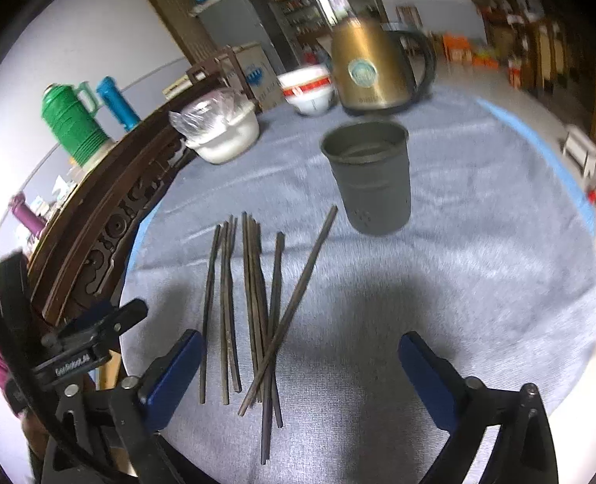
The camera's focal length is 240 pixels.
Operator: the depth at pixel (470,212) in cm? Round it. Reply in plain English.
Robot: The depth is 22 centimetres.
Operator: If you stretched a string from pixel (277,172) straight to pixel (297,451), how long would it be in cm? Round it. Reply in plain English.
Robot: It comes to 39 centimetres.
Operator: How far does the camera sit from pixel (297,451) in cm? Round it. Reply in plain English.
Robot: I'd estimate 15 centimetres.
Operator: What depth does the camera see pixel (396,140) at in cm? Round it. Reply in plain English.
Robot: It's 20 centimetres away.
Operator: Is distance camera to pixel (133,310) smaller than 32 centimetres?
Robot: Yes
Operator: Is pixel (175,198) farther from the camera than pixel (277,172)?
Robot: Yes
